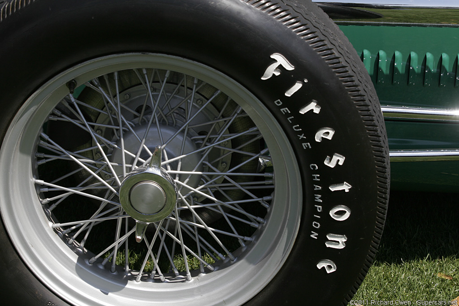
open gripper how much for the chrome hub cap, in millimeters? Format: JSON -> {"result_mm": 91}
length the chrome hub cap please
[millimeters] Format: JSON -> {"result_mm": 155}
